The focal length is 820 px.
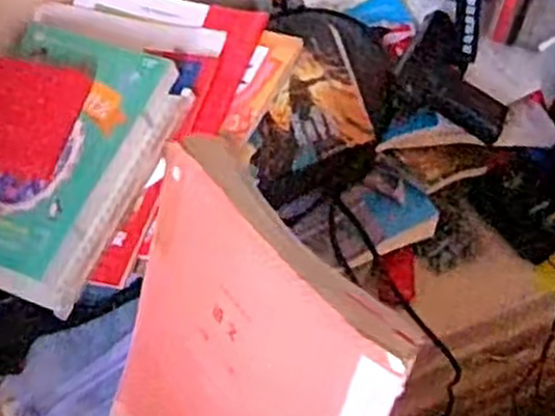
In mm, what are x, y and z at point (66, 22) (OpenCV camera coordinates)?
(-193, -170, 769)

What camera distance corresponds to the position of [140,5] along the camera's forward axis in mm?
776

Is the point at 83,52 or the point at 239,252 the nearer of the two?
the point at 239,252

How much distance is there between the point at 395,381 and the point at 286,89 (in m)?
0.45

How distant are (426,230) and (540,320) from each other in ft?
0.47

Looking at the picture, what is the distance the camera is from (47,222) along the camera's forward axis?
65.2 centimetres

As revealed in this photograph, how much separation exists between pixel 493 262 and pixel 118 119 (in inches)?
13.69

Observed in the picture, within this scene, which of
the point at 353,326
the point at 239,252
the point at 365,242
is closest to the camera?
the point at 353,326

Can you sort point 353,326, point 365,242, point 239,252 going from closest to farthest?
point 353,326 → point 239,252 → point 365,242

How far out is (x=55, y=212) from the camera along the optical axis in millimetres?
651

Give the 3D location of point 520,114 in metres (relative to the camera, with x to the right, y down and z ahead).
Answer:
(0.222, -0.085, 0.746)

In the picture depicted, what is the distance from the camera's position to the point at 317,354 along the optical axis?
336 millimetres

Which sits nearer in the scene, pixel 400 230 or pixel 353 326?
pixel 353 326

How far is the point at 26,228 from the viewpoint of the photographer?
66.1 cm

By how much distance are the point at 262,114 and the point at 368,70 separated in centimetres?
10.2

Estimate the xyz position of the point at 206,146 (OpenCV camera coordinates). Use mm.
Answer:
(-35, -30, 411)

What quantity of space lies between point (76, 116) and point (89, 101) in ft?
0.06

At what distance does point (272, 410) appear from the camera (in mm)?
369

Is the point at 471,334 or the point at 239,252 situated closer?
the point at 239,252

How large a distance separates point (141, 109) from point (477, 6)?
0.33m

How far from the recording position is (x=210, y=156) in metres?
0.41

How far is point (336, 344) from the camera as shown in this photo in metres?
0.33

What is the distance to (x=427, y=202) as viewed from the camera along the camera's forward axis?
2.332 feet
